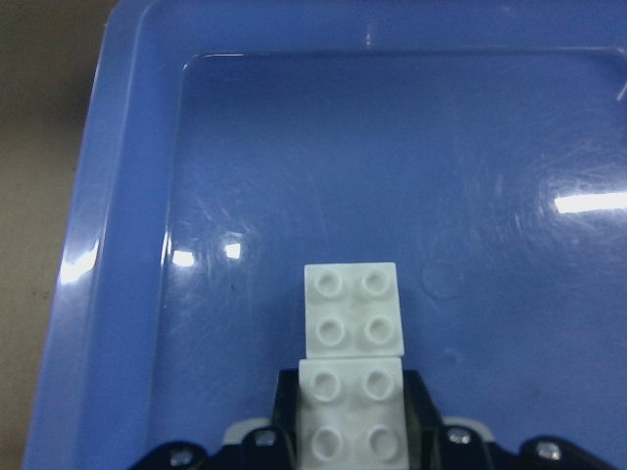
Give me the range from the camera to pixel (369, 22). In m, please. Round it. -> 0.21 m
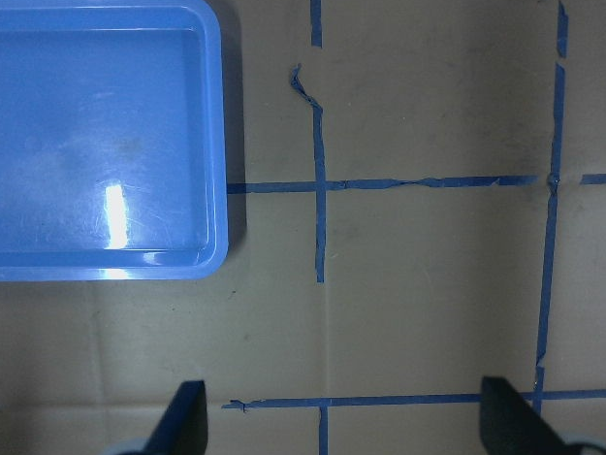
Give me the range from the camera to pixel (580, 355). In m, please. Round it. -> 0.49 m
